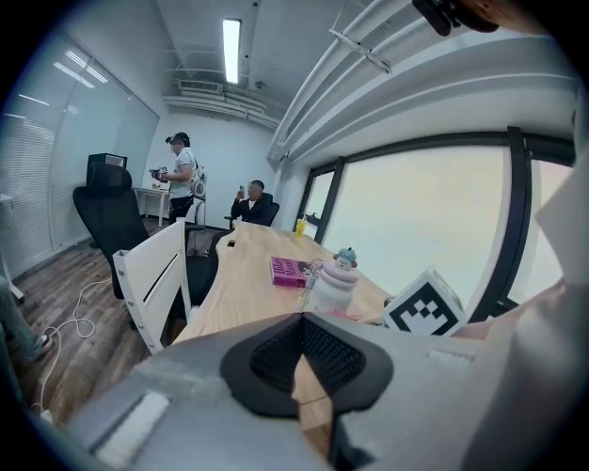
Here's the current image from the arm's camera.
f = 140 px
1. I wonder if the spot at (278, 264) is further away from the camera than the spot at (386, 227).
no
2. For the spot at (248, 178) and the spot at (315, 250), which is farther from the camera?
the spot at (248, 178)
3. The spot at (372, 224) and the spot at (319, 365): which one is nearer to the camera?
the spot at (319, 365)
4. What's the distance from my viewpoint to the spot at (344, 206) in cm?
155.2 centimetres
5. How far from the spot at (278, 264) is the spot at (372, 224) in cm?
102.1 centimetres
